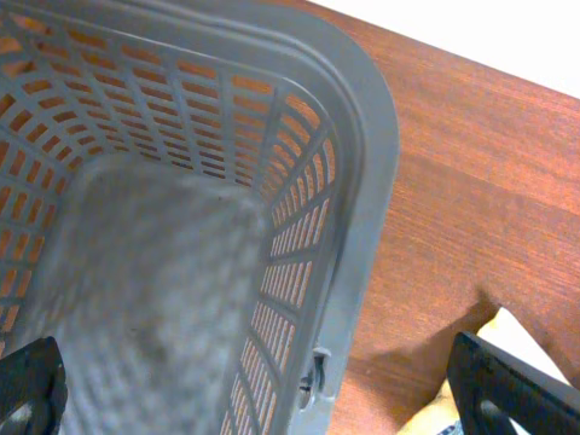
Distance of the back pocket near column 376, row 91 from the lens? I don't see a back pocket.
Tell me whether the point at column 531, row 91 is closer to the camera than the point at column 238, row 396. no
